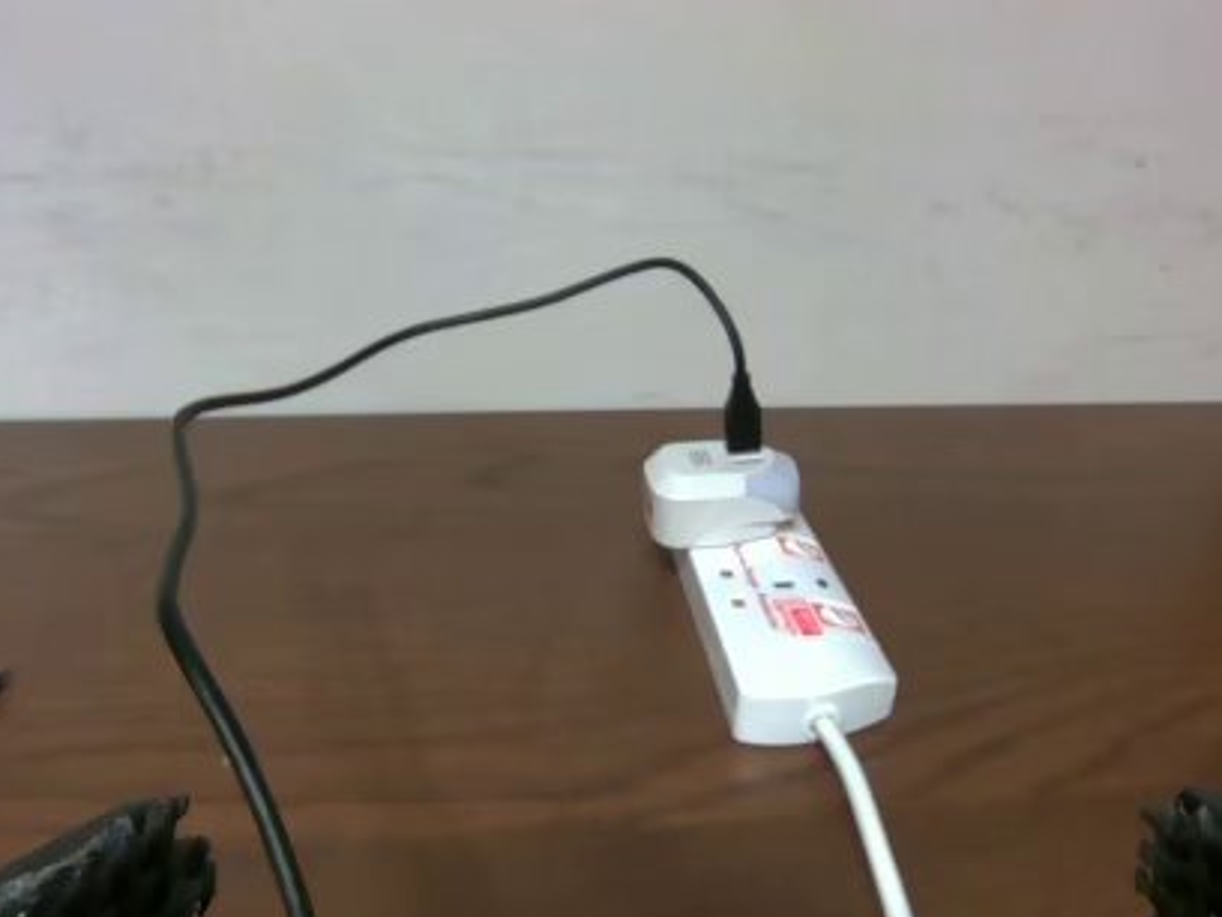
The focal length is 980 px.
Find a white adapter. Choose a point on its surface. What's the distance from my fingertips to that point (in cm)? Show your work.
Where the fingertips would meet: pixel (644, 891), depth ≈ 9.5 cm
White adapter: pixel (798, 660), depth ≈ 35.4 cm
Ahead = object depth - fingertip depth = 35.4 - 9.5 = 25.9 cm
Right of the fingertips ≈ 5.5 cm
Down from the fingertips ≈ 1.1 cm
Straight-line distance = √(ahead² + right² + down²) = √(25.9² + 5.5² + 1.1²) = 26.5 cm
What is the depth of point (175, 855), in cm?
9.3
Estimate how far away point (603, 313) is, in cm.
59.9
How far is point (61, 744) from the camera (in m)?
0.34
